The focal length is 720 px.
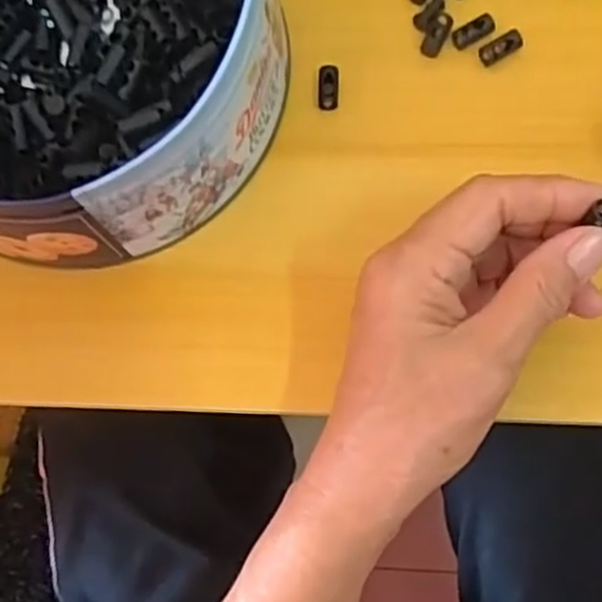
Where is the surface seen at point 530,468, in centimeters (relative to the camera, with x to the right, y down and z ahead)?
(10.9, 8.1, 33.5)

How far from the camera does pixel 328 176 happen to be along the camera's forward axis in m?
0.34

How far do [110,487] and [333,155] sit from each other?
19.0 centimetres

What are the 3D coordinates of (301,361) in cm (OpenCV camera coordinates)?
(0.1, 2.7, 31.3)

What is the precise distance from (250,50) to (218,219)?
0.07 m

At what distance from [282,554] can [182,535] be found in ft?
0.34

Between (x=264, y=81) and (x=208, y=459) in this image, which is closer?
(x=264, y=81)

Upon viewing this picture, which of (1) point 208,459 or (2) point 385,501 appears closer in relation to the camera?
(2) point 385,501

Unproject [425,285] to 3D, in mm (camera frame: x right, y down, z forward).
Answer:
(41, -4, 242)

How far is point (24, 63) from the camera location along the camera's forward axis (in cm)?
34.8

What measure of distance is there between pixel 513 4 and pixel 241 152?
146 mm

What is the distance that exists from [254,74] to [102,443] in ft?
0.59

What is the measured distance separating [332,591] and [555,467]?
0.453 feet

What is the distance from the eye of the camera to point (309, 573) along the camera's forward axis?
0.25m

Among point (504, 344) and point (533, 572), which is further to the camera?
point (533, 572)

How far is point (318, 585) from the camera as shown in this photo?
250mm

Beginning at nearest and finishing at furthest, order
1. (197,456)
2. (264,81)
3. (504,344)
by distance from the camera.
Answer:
(504,344), (264,81), (197,456)

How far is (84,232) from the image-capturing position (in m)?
0.29

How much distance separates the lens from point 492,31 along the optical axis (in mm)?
341

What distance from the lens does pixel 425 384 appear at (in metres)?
0.24

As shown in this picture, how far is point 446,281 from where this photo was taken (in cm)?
24.4

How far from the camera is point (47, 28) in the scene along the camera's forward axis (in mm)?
352

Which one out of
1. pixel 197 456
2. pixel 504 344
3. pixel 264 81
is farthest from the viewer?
pixel 197 456
